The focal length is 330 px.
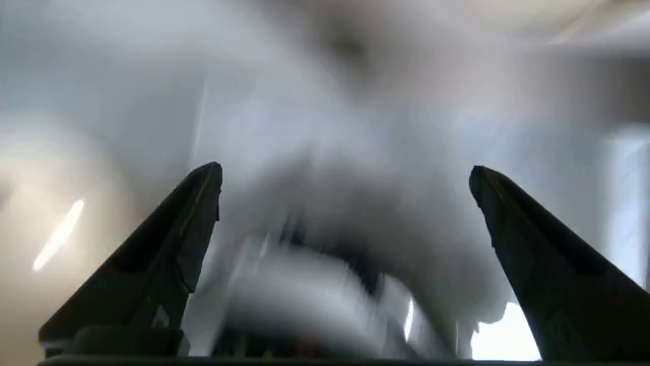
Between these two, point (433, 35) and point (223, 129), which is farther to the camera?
point (223, 129)

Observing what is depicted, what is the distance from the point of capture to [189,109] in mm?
747

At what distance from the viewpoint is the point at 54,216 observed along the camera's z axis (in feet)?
1.876

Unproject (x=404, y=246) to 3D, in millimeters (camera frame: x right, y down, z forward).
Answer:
(160, 128, 666)

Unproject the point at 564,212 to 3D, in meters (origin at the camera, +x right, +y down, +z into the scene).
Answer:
(0.411, 0.053, 0.572)

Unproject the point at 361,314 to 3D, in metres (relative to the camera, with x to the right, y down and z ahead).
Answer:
(0.050, 0.182, 0.457)

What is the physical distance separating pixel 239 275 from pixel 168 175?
35.4cm

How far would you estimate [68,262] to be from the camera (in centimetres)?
60.5

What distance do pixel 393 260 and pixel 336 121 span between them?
30.7 centimetres

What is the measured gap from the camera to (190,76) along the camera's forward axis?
0.717 metres

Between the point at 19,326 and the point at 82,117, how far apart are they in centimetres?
36.3

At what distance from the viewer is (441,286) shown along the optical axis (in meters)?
0.652

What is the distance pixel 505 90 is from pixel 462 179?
182 mm

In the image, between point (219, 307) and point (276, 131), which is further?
point (276, 131)

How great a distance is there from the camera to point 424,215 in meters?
0.650

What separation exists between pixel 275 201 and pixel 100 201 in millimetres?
336

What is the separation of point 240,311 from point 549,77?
0.578 metres

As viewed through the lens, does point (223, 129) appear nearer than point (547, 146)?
No

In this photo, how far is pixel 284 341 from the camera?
0.505 m

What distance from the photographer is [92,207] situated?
612 mm

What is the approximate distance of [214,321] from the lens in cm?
54.0
